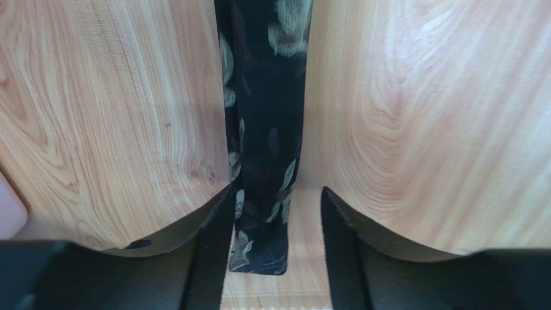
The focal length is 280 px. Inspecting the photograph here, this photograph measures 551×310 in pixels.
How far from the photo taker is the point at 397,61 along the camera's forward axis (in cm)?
11.8

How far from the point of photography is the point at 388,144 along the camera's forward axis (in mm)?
141

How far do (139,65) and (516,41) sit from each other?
0.161 m

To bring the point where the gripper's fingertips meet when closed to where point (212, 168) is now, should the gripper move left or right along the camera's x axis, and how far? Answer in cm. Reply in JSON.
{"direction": "left", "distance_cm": 3.9}

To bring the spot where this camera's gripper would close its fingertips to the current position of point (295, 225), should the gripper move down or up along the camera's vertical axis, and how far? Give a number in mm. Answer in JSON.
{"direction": "down", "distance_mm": 26}

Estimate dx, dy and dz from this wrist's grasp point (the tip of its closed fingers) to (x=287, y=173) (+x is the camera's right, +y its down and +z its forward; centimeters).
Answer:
(0.4, -1.2, -2.2)

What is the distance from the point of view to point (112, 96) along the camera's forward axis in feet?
0.474

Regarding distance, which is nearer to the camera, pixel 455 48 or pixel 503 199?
pixel 455 48

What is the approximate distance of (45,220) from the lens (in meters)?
0.215

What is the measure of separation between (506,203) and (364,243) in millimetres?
126

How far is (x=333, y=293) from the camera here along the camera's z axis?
116 mm

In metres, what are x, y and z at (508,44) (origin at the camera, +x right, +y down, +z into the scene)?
(0.090, -0.044, 0.109)

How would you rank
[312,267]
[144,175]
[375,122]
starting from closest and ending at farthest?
[375,122]
[144,175]
[312,267]

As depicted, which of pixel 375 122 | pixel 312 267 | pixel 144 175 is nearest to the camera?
pixel 375 122

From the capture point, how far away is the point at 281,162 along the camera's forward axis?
0.125 meters

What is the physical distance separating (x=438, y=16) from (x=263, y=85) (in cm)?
7.2

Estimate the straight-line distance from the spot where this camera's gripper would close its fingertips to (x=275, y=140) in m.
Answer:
0.040

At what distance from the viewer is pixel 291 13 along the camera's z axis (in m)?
0.097

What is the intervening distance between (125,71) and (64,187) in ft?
0.367

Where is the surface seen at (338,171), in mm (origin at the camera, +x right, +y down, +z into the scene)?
(33, 7, 155)

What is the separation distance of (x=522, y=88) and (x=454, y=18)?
0.148 ft

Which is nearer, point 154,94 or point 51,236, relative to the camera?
point 154,94

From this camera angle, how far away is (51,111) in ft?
0.507

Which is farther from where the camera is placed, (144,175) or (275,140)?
(144,175)

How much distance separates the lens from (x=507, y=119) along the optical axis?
12.6 cm

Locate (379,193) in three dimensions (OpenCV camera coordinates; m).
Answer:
(0.057, 0.020, 0.160)

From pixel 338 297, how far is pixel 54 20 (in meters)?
0.170
